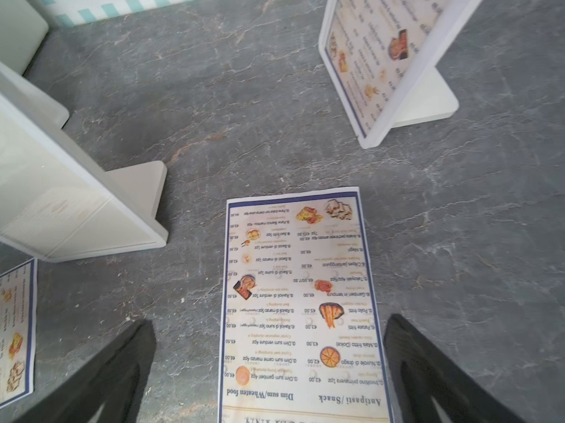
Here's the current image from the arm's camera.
the filled rack near <427, 101> sideways distance from gripper (centimeters; use signs: + is right) ... 17
fingertip-to-flat menu near <300, 282> distance (centimeters) ... 15
gripper-frame up/down to the filled rack near <427, 101> (centimeters; count down as positive) ... -6
the filled rack near <427, 101> axial distance ahead of gripper (centimeters) ... 22
